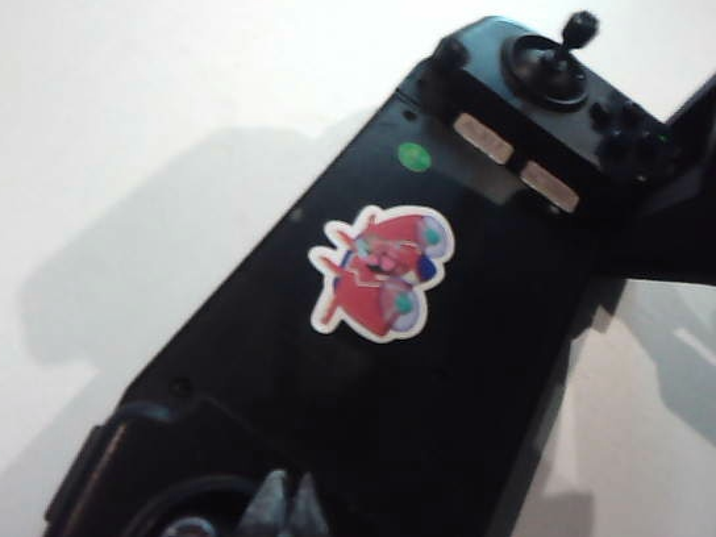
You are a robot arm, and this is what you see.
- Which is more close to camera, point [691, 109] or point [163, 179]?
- Point [163, 179].
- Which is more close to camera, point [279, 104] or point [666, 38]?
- Point [279, 104].
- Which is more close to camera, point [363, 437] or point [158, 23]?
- Point [363, 437].
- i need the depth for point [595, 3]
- Approximately 30.1 cm.
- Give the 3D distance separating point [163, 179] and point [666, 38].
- Approximately 27.5 cm.
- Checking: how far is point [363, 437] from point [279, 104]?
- Approximately 11.7 cm.
